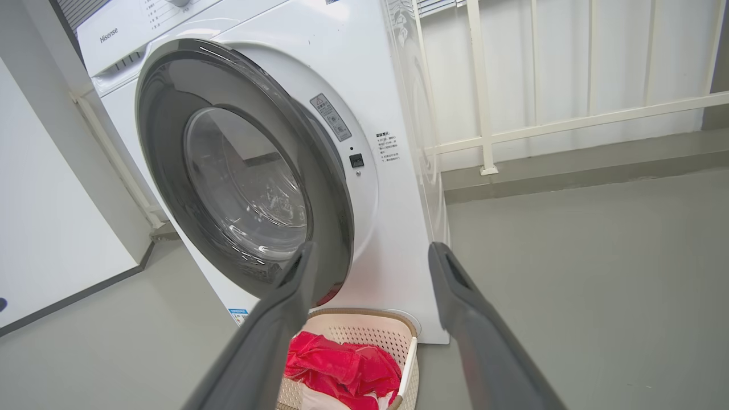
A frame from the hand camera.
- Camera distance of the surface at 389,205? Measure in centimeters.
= 48.1
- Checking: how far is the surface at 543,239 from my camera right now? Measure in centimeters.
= 83.3
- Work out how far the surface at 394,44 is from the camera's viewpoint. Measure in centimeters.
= 40.0
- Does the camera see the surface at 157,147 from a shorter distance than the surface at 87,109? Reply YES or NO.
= YES
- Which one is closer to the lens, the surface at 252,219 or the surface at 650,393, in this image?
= surface at 650,393
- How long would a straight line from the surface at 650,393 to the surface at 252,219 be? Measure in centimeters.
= 79.6
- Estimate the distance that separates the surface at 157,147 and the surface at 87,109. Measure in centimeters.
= 175.4
